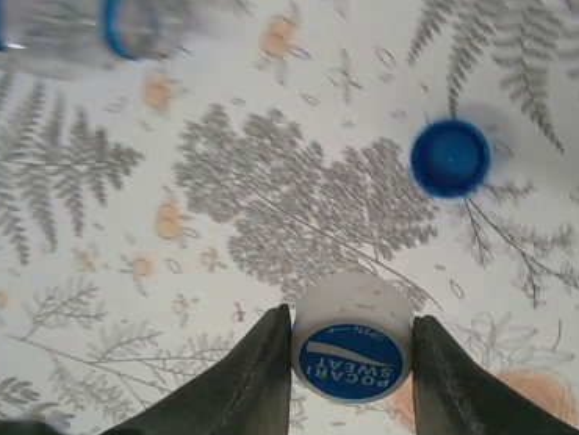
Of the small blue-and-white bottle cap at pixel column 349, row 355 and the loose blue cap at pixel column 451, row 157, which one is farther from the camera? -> loose blue cap
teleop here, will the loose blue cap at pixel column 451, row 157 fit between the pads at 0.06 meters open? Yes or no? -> yes
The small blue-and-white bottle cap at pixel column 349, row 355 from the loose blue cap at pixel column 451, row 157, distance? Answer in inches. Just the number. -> 5.0
